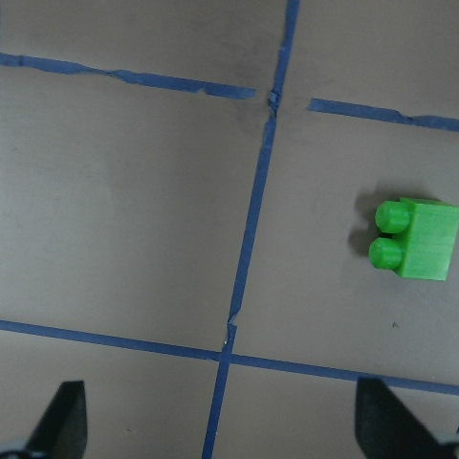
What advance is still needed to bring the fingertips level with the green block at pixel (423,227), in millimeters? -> 200 millimeters.
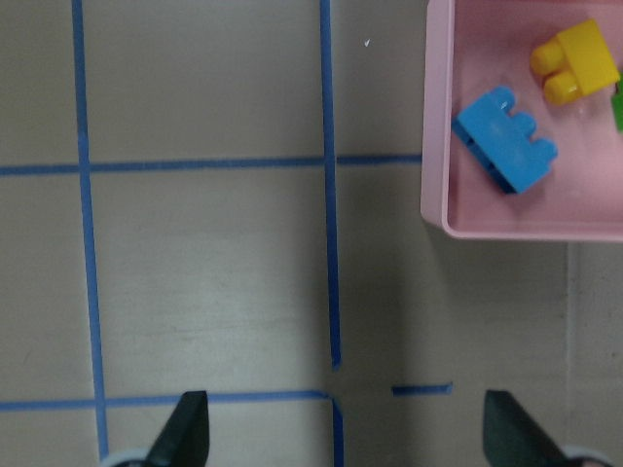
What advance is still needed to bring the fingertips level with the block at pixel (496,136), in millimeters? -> 268 millimeters.
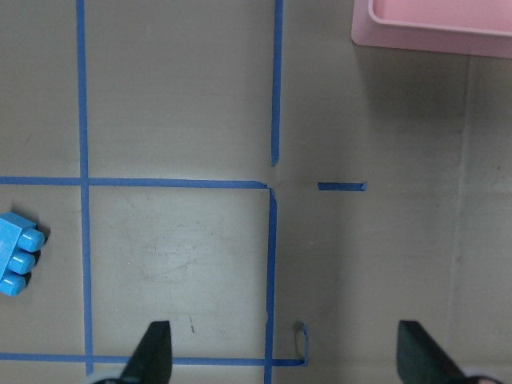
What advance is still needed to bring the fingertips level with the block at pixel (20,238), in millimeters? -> 287 millimeters.
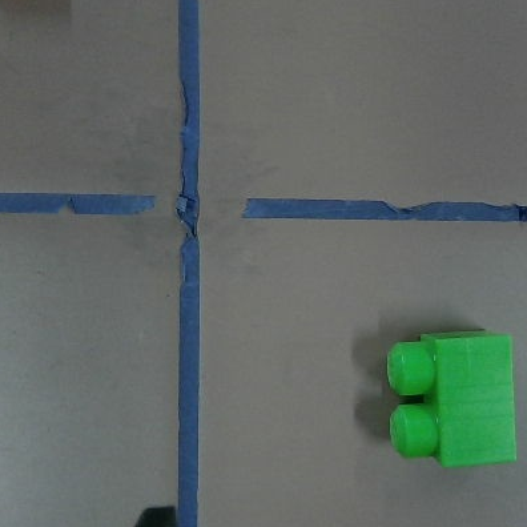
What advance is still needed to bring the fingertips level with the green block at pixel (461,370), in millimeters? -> 139 millimeters.
